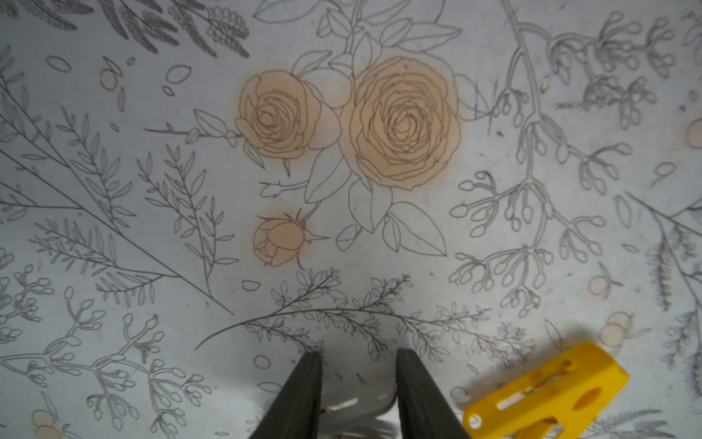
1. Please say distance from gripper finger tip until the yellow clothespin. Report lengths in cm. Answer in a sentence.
I estimate 7.3 centimetres.
